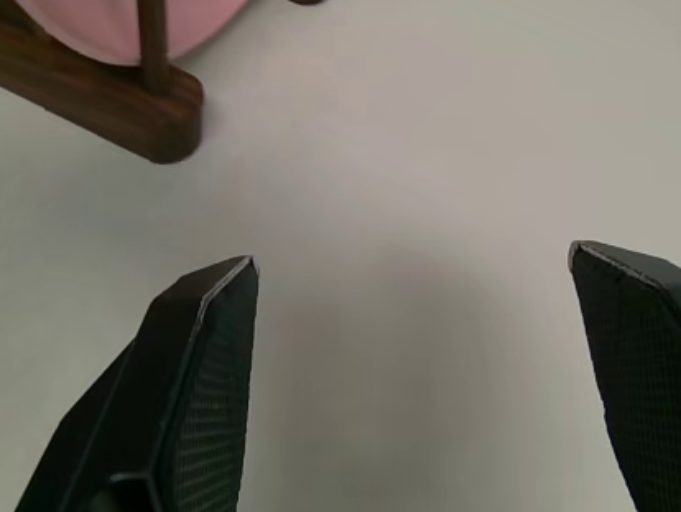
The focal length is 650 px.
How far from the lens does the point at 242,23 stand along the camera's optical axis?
0.230 meters

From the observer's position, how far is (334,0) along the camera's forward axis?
248mm

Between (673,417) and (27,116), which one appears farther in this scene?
(27,116)

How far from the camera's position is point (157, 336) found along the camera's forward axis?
73 millimetres

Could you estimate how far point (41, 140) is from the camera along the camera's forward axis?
7.47 inches

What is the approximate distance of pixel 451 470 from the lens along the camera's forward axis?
0.434 ft

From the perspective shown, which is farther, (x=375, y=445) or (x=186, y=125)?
(x=186, y=125)

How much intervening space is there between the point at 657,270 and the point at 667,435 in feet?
0.067

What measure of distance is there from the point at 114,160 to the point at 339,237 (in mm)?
70

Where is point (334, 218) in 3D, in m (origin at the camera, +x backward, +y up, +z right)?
(-0.187, 0.011, -0.002)

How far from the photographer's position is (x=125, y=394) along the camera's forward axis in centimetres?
6.6

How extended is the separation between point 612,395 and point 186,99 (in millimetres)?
146

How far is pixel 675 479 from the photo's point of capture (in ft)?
0.231

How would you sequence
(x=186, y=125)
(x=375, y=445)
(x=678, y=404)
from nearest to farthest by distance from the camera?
(x=678, y=404)
(x=375, y=445)
(x=186, y=125)

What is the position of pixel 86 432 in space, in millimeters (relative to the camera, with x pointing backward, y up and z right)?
(-63, -17, -24)

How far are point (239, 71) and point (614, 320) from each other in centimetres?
16.4

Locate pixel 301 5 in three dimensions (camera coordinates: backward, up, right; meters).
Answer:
(-0.242, 0.094, -0.015)

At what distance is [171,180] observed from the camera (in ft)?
0.618

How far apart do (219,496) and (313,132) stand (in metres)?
0.149

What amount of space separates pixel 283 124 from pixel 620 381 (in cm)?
14.6

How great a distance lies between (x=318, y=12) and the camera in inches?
9.54

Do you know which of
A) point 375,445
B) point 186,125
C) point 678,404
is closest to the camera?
point 678,404

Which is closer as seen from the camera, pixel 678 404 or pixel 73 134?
pixel 678 404
